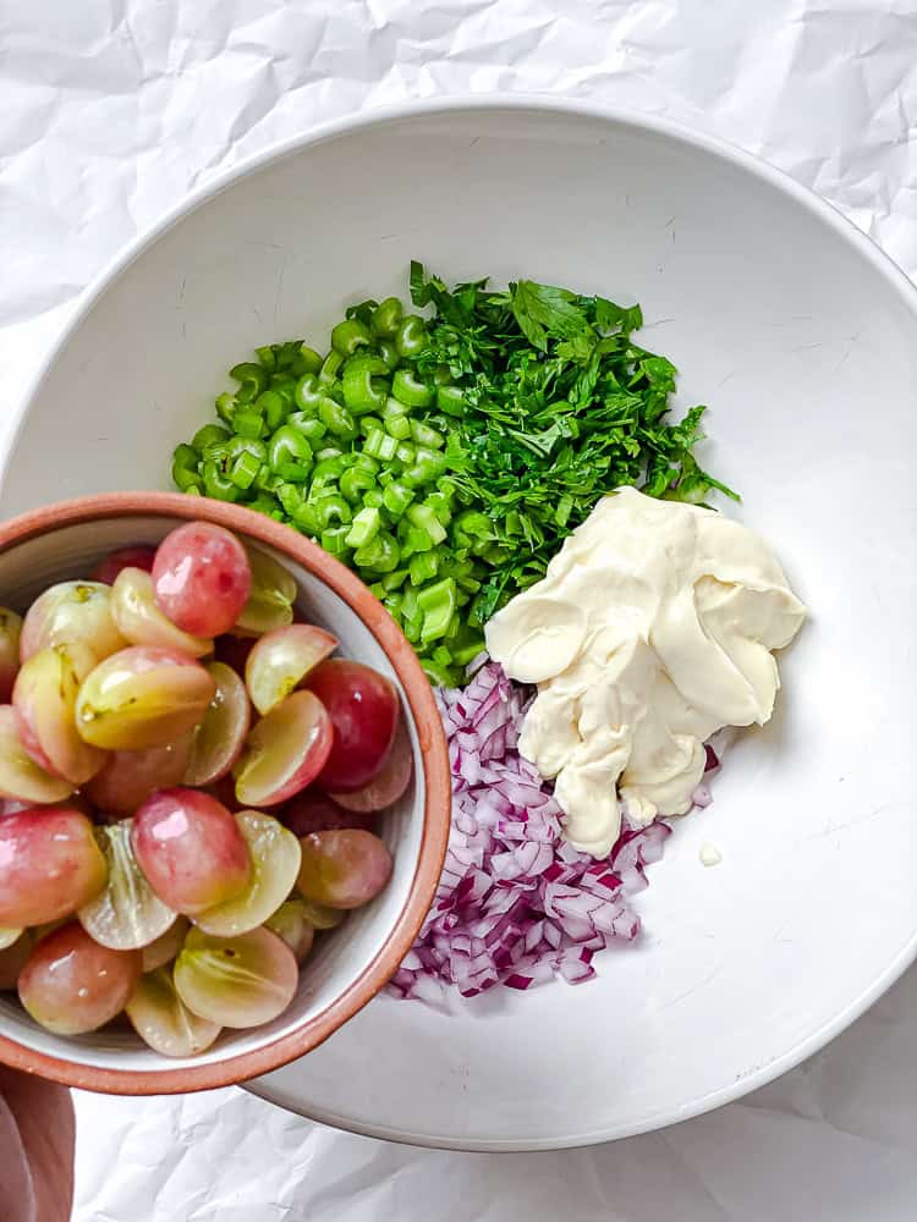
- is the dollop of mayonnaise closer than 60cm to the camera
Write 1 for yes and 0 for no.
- 1
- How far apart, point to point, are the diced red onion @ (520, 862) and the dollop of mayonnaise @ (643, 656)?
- 5.8cm
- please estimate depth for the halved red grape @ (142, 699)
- 31.6cm
